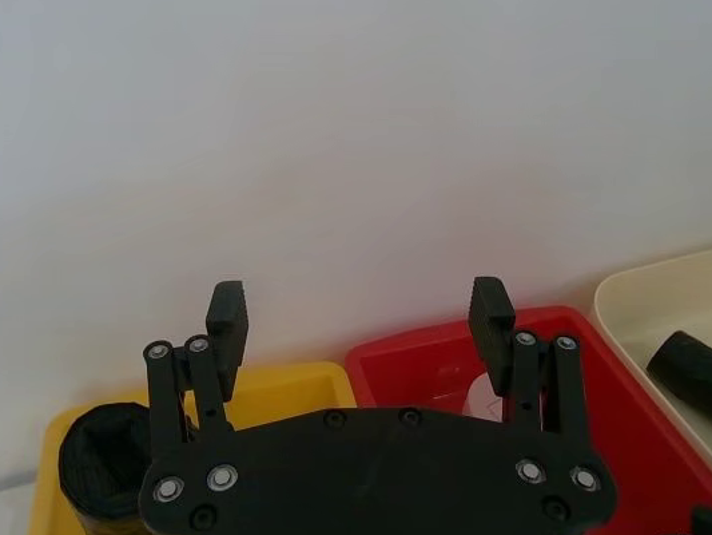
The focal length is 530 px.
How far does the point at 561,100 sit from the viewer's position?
32.3 cm

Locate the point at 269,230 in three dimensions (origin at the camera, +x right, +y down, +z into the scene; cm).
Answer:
(-4.8, -2.1, 29.2)

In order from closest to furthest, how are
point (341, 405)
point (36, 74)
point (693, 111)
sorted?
point (36, 74) < point (341, 405) < point (693, 111)

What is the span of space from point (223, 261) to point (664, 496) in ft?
0.981

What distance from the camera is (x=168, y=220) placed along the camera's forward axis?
0.863ft

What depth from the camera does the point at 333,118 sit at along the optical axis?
0.266 m

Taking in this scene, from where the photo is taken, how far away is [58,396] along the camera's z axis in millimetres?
299

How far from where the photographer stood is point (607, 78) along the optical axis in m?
0.327

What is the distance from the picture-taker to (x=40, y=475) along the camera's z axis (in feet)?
0.959

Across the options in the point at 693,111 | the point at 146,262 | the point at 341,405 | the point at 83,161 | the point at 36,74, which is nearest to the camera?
the point at 36,74

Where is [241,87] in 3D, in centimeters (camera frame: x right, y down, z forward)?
(-5.3, -8.3, 23.8)

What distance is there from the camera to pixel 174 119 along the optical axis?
23.4 cm

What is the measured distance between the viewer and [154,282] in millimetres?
281

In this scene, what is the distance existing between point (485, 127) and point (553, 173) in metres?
0.077

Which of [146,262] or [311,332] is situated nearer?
[146,262]

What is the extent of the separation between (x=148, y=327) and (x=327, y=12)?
0.193 metres

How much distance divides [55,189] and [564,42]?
0.279 meters

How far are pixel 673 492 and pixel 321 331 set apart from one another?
23.5 cm

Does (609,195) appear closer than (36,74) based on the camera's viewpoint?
No

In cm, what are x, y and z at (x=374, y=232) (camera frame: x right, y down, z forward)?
(1.1, -2.2, 32.4)

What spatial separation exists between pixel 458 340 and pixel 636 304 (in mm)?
189

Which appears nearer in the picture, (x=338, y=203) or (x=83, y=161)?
(x=83, y=161)

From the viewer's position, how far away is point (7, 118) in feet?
0.676
